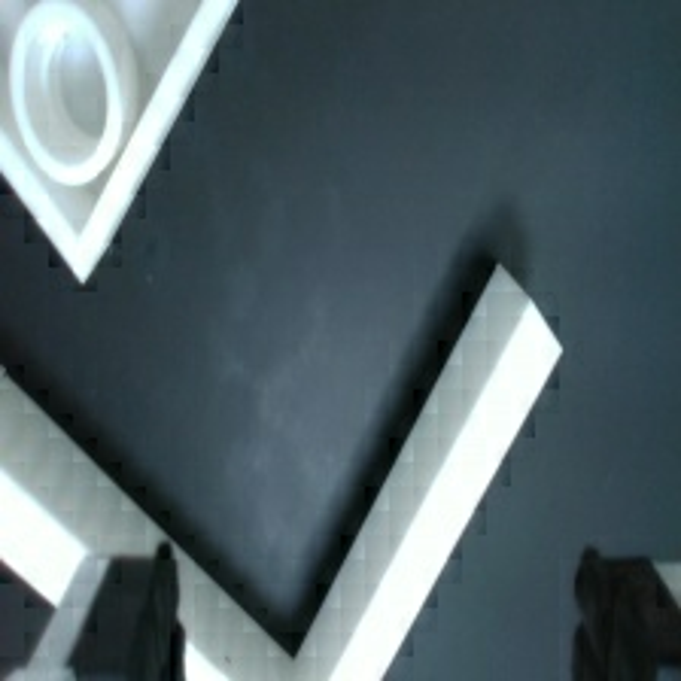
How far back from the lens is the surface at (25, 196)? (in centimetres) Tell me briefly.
Depth: 15.5 cm.
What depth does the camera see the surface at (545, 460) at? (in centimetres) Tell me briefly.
I'd estimate 24.4 cm.
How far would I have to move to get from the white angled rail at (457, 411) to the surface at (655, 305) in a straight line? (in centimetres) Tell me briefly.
I'd say 11.2 cm.
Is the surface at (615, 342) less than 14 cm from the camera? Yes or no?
no
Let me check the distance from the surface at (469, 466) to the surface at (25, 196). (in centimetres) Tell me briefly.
They're about 17.2 cm apart.
